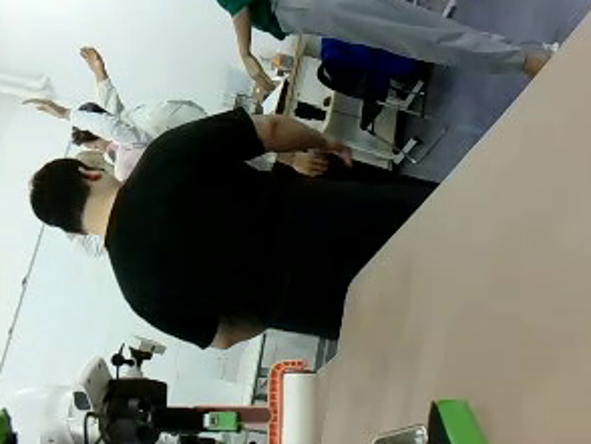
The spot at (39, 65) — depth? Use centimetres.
Around 437.5 centimetres.
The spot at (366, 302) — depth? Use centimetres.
Estimated at 119.7 centimetres.
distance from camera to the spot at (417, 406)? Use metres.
Estimated at 0.833 metres.
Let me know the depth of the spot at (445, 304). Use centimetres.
Approximately 83.1 centimetres.
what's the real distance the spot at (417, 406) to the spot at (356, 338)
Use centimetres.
~36.7 centimetres
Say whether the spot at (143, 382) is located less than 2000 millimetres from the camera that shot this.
yes
